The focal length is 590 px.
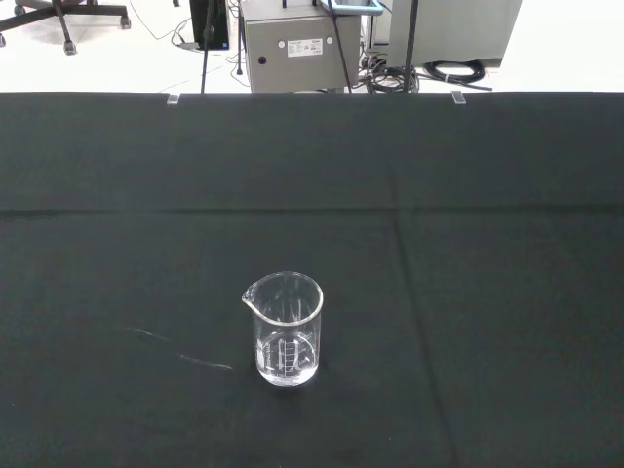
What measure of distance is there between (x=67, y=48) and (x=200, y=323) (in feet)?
8.438

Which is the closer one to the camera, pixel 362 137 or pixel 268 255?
pixel 268 255

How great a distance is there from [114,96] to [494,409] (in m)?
0.804

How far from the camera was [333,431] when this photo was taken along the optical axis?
557 millimetres

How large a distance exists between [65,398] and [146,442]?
0.322ft

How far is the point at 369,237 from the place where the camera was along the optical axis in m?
0.767

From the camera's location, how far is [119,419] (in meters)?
0.561

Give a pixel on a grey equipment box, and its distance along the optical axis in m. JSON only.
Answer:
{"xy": [298, 44], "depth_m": 2.247}

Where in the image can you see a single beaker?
(284,329)

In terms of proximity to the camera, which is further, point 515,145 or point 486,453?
point 515,145

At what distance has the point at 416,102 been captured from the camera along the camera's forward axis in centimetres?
104.3

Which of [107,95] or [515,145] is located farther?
[107,95]

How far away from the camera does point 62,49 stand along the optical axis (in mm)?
2867

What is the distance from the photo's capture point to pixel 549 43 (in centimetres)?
171.7

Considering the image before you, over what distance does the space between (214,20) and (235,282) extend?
7.342 feet

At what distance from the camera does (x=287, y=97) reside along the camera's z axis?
104.8 cm

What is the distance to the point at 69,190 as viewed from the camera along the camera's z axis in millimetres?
828

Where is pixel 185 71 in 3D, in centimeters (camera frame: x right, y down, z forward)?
(-58.8, -74.7, 273.2)

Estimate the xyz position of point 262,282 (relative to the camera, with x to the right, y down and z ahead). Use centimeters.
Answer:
(-5.0, 4.6, 57.2)
